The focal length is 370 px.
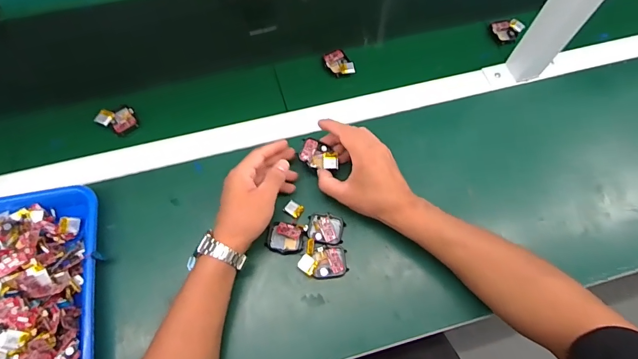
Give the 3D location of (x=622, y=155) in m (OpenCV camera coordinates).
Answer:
(0.452, -0.035, 0.556)

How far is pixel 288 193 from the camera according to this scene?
487 mm

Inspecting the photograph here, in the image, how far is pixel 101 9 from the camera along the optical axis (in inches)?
41.96

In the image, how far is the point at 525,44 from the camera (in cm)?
52.7

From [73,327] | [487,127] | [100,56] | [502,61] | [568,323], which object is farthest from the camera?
[100,56]

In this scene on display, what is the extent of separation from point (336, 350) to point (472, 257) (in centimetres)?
18.4

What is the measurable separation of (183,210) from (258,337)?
0.624 ft

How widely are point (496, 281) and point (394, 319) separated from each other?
121 mm

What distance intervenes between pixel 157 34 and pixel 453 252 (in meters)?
1.13

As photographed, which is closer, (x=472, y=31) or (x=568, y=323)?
(x=568, y=323)

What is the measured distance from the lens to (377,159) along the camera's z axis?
1.419 feet

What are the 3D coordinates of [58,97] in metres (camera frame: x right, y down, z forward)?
(-0.759, -0.240, 1.087)

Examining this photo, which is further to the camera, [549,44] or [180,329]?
[549,44]

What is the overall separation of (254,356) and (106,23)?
109.2 centimetres

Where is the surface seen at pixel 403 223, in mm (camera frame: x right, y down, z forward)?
(97, 50, 427)

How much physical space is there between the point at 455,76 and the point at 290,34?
0.73 meters

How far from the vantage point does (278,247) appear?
464 millimetres

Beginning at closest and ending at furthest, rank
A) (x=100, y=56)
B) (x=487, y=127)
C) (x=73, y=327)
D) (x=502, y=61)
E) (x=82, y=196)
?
(x=73, y=327), (x=82, y=196), (x=502, y=61), (x=487, y=127), (x=100, y=56)

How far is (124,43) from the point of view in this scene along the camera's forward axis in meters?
1.15

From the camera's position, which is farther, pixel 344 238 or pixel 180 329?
pixel 344 238

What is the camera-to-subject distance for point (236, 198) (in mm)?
417

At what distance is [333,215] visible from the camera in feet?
1.58

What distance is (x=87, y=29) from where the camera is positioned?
1.07 m
